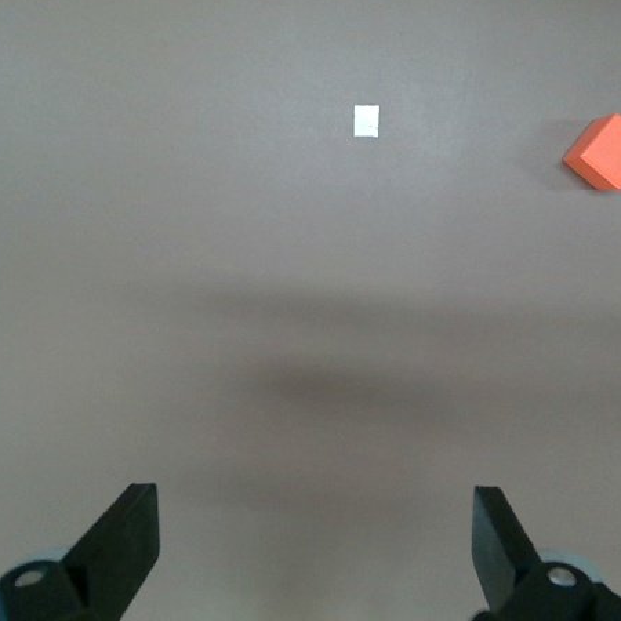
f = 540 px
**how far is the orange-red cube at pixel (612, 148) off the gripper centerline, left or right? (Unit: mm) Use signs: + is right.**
+241

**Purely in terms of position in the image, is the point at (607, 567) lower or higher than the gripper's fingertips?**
lower

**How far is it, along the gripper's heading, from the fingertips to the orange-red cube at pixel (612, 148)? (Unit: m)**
0.323

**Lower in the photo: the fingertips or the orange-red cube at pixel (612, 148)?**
the fingertips

